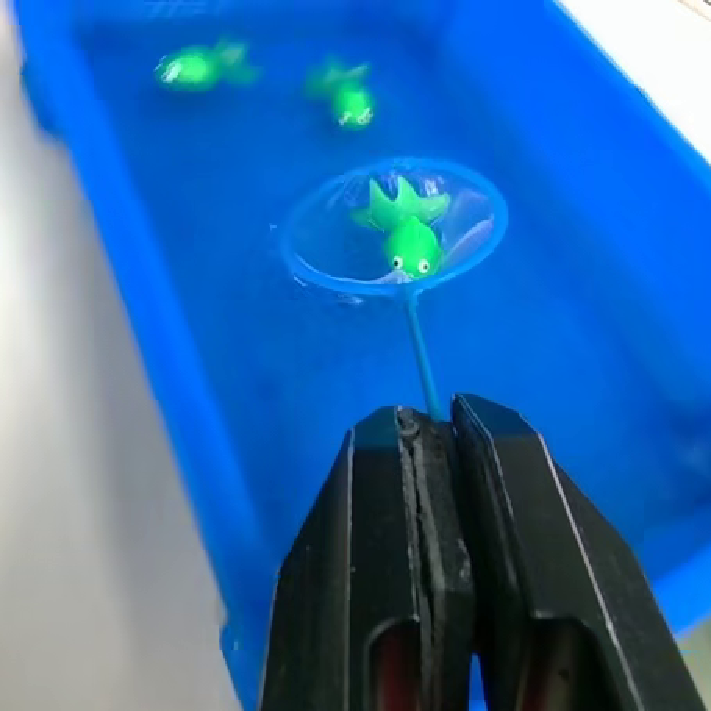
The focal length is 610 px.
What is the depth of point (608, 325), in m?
0.236
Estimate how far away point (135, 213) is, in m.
0.150
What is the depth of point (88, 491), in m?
0.181
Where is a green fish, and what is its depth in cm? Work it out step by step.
Position in the image: (194, 69)
Edges: (155, 76), (246, 60)
Apparent size = √((246 − 155)² + (76 − 60)²) = 92 px
Actual size ≈ 3.8 cm
Depth = focal length × actual size ÷ apparent size = 610 × 3.8 ÷ 92 = 25.2 cm
